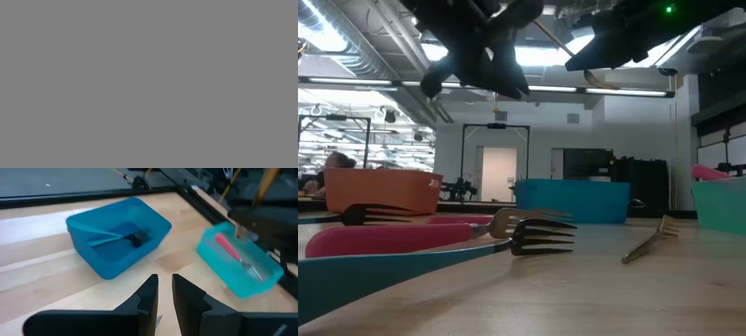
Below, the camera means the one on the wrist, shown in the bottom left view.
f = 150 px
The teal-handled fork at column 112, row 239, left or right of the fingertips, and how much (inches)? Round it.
4 to the left
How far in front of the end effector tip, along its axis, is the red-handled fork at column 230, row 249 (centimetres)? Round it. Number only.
22
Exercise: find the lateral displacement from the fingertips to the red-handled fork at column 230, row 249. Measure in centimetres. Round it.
17 to the right
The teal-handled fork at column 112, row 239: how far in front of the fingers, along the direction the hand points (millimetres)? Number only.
232
